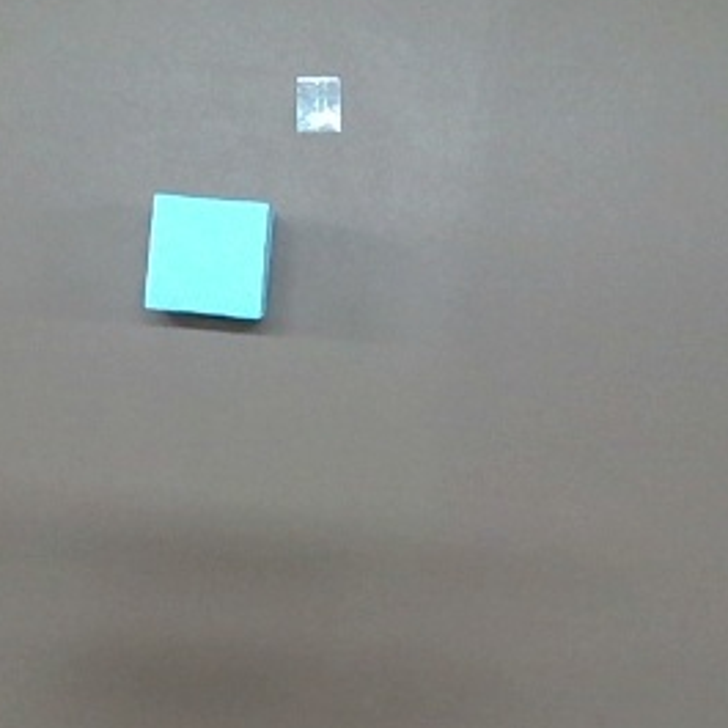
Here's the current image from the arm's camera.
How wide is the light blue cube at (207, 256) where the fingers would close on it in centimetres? 6.2cm
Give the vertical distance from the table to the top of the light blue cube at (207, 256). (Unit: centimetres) 5.0cm
